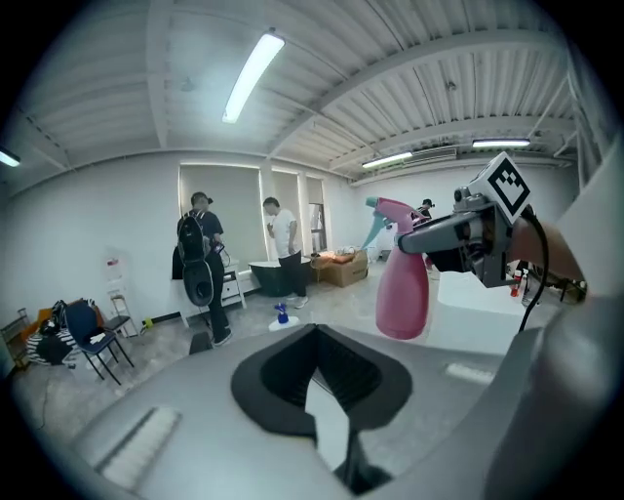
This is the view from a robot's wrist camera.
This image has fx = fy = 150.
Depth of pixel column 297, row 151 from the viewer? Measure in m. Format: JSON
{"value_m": 2.818}
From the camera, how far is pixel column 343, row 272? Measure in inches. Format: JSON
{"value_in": 102.6}
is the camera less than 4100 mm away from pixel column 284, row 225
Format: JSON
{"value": true}
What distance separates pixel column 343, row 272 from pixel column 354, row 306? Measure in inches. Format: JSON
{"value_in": 28.1}
